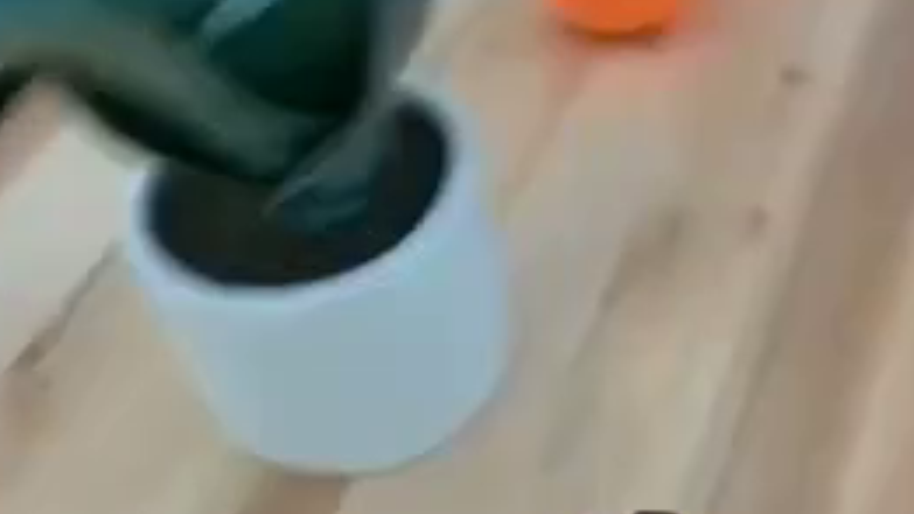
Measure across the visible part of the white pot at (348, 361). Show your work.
Physical size ≈ 8.8 cm
Opposite edges: (177, 343), (497, 255)
Size in the image = √((497 - 177)² + (343 - 255)²) = 332 px
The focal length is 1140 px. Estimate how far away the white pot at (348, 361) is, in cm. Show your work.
Distance = focal length × physical size / size in the image = 1140 × 8.8 / 332 = 30.2 cm
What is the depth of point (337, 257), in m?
0.288
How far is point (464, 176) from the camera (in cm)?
29.4
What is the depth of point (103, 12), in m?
0.188
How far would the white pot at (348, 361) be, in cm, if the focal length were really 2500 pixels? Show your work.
Distance = focal length × physical size / size in the image = 2500 × 8.8 / 332 = 66.3 cm
